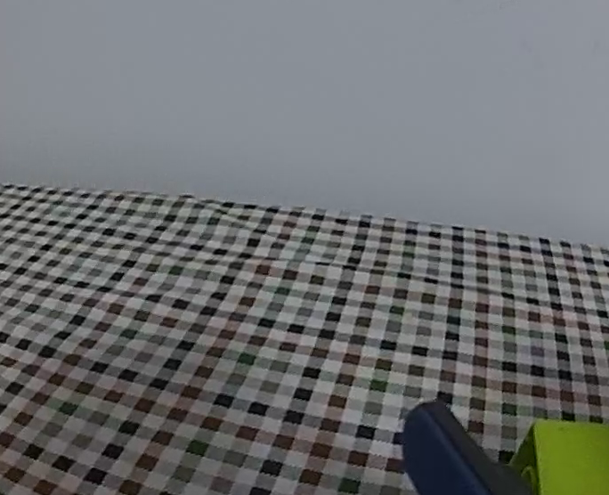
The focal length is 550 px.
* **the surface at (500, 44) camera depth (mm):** 269
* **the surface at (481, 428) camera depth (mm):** 206
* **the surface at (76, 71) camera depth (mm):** 313
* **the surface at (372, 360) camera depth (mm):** 237
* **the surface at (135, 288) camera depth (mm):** 270
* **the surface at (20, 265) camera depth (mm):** 279
